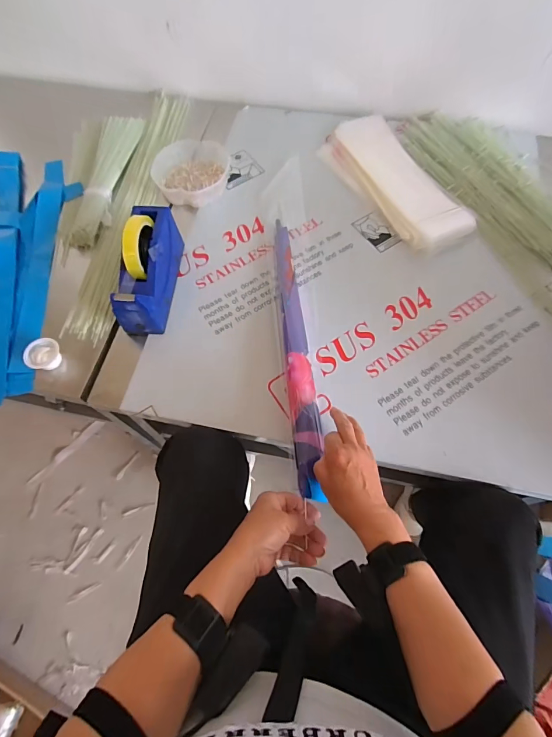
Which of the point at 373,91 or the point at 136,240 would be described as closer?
the point at 136,240

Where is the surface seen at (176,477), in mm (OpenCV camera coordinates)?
(-133, 145, 499)

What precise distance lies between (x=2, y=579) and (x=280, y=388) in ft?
2.841

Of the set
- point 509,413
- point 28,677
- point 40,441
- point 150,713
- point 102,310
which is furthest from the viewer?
point 40,441

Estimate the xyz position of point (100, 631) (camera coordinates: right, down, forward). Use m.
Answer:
(-0.396, 0.590, 0.843)

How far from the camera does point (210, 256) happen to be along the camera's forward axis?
711 mm

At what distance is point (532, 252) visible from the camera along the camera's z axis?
665 millimetres

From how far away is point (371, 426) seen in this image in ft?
1.874

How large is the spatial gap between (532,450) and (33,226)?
0.958 metres

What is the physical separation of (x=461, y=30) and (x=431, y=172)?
33.3 centimetres

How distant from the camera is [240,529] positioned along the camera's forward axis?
16.52 inches

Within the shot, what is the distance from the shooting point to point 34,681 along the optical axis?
78.6 centimetres

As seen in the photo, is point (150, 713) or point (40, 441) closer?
point (150, 713)

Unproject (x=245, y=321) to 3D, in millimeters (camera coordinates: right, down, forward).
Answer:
(-52, -82, 652)

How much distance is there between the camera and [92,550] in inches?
35.80

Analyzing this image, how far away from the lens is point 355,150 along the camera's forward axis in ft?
2.682

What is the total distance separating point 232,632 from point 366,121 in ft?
3.154

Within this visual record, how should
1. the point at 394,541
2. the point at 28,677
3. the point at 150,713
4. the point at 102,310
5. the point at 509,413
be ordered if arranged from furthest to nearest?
the point at 28,677 → the point at 102,310 → the point at 509,413 → the point at 394,541 → the point at 150,713

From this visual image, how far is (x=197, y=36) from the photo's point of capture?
2.683ft

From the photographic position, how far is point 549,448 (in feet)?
1.796

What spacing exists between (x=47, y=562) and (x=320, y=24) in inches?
53.72

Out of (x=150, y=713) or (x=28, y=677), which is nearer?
(x=150, y=713)

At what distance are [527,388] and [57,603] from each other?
3.487 feet
